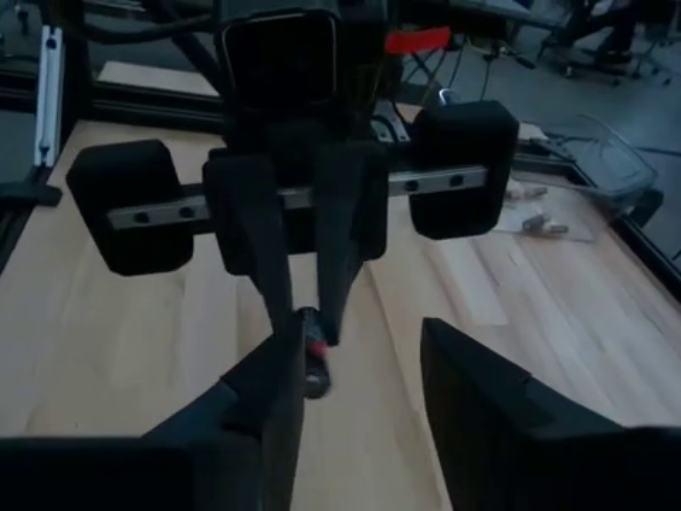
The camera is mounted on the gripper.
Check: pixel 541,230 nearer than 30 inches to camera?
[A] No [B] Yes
[B] Yes

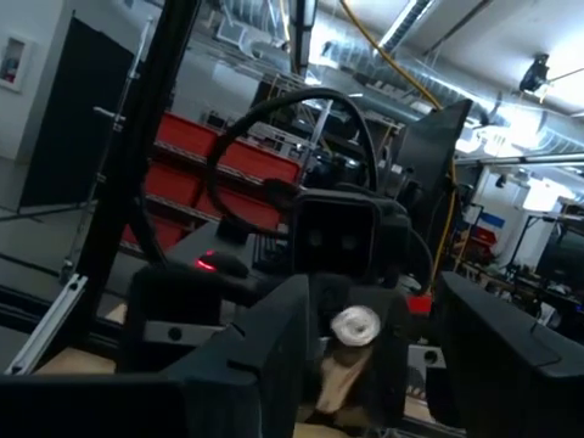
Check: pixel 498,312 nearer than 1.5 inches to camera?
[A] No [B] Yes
[A] No

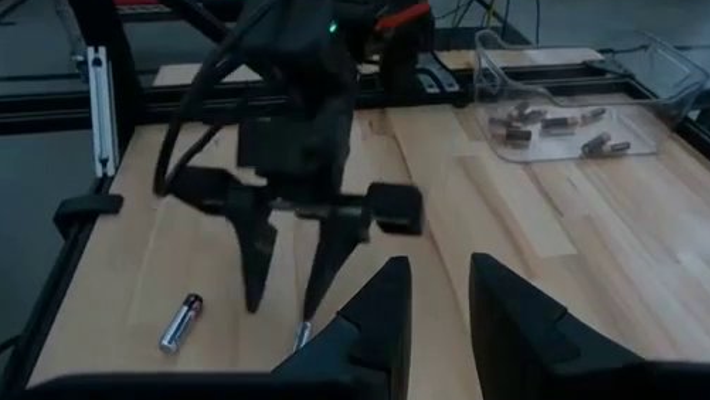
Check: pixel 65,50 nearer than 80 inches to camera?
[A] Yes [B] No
[B] No

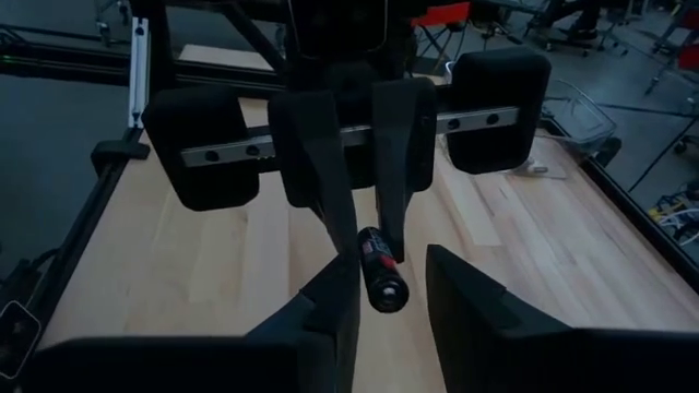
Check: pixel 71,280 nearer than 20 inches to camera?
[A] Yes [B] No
[A] Yes

